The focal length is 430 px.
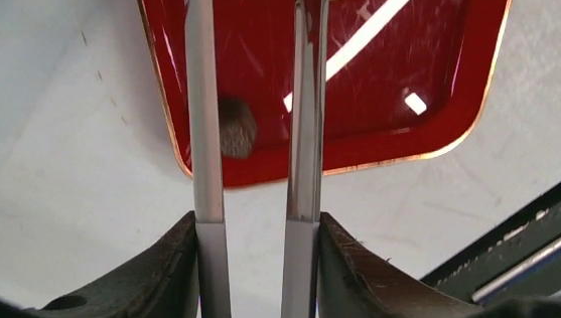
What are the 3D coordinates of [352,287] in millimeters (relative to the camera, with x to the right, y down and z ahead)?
(14, 25, 83)

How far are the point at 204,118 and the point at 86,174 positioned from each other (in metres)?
0.150

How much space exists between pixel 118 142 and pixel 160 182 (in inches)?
1.40

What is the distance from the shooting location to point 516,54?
0.824 ft

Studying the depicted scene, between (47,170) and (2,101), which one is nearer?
(2,101)

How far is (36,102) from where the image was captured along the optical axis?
20.9cm

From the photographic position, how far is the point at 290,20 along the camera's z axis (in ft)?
0.691

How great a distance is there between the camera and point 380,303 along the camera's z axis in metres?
0.072

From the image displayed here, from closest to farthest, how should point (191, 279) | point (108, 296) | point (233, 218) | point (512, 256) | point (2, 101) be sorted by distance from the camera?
point (108, 296), point (191, 279), point (2, 101), point (233, 218), point (512, 256)

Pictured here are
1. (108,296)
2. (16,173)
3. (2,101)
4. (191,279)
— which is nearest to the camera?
(108,296)

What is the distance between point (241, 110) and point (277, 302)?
0.182 m

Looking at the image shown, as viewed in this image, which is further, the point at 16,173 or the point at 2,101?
the point at 16,173

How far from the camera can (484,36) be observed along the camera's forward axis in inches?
8.79

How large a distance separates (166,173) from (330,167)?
0.095 meters

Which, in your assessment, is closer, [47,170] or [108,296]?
[108,296]

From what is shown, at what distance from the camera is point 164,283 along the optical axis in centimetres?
8.4

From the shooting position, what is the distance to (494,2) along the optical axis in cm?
21.2

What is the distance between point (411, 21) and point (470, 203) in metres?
0.157

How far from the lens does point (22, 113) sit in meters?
0.211

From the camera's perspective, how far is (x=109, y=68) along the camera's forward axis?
0.680ft

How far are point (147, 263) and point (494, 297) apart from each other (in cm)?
38.9

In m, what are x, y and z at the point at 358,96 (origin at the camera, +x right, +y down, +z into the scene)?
(0.043, -0.035, 0.244)

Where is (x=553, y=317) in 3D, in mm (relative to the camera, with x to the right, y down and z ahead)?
(21, 12, 33)
